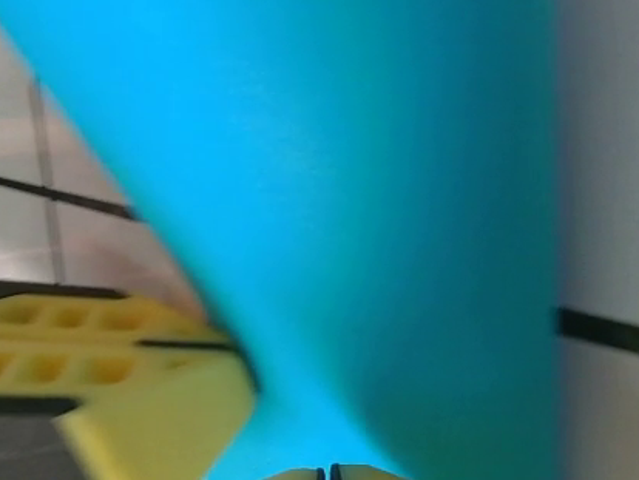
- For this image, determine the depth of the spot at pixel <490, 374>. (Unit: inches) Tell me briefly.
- The spot at pixel <490, 374> sits 3.7in from the camera.
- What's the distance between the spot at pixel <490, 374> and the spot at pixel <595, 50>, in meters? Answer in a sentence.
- The direct distance between the spot at pixel <490, 374> and the spot at pixel <595, 50> works out to 0.048m.
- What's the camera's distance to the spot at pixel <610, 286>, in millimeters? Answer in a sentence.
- The camera is separated from the spot at pixel <610, 286> by 78mm.
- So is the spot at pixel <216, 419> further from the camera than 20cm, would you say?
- nope
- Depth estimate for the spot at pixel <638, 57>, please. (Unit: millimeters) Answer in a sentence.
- Measured from the camera, the spot at pixel <638, 57> is 72mm away.
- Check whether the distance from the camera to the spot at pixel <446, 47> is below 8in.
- yep
